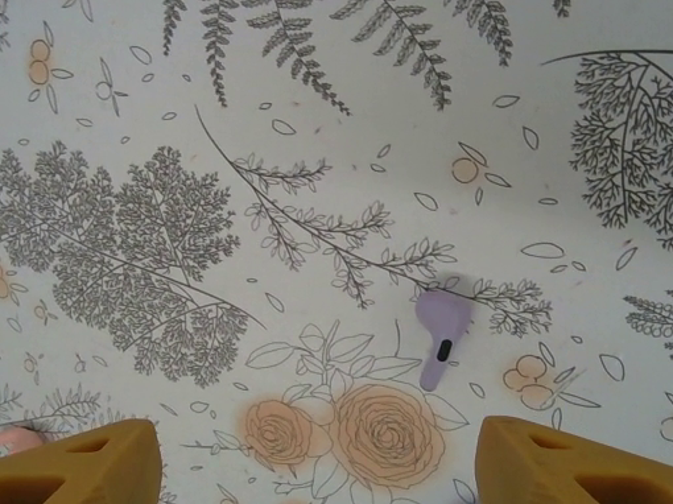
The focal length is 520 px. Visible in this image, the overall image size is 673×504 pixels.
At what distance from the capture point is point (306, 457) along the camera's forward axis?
0.623 feet

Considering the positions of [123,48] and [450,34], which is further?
[123,48]

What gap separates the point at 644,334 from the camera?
147 mm

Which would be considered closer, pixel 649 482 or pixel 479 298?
pixel 649 482

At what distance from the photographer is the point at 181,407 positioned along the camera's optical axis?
0.670 feet

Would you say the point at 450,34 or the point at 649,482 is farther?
the point at 450,34

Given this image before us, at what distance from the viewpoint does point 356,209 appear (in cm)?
16.6

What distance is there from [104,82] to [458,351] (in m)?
0.156

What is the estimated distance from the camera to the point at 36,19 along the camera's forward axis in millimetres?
190

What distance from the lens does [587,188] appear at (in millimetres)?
144

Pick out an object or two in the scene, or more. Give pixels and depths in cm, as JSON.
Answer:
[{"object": "bench", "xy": [222, 45], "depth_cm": 16.9}]

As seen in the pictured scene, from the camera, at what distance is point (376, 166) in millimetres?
161

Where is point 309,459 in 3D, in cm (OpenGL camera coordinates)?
(-1.0, -7.6, -19.0)

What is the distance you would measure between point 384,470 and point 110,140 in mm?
155

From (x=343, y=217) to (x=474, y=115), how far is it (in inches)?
1.95

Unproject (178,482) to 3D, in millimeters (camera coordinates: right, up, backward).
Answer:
(-66, -96, -213)

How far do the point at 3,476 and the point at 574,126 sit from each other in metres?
0.147

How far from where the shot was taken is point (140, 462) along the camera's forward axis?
84 mm
